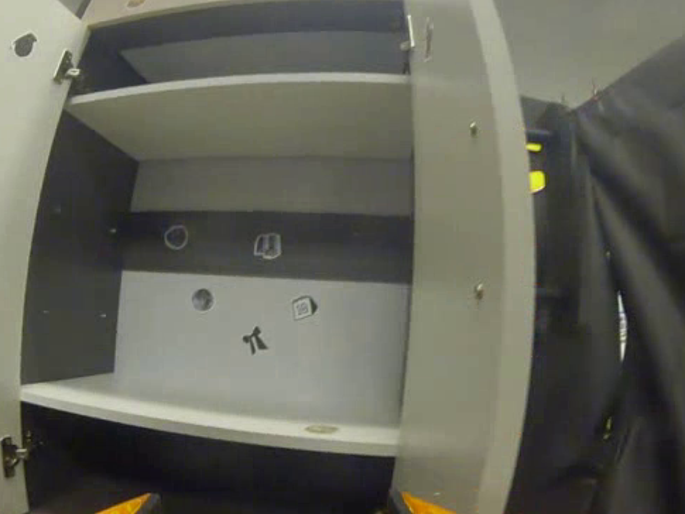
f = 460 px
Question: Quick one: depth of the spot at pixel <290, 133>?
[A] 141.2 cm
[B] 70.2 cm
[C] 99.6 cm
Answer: [B]

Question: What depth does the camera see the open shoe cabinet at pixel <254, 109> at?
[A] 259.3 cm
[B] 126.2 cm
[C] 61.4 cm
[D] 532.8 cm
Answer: [C]

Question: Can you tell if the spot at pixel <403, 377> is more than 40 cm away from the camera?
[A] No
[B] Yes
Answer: [B]

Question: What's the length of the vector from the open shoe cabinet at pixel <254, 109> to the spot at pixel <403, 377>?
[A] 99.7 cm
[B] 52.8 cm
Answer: [B]

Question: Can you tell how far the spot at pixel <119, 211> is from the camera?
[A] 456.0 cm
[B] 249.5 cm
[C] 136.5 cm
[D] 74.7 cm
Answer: [D]

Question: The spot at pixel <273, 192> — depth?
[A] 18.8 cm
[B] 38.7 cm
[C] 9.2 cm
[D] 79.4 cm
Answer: [D]

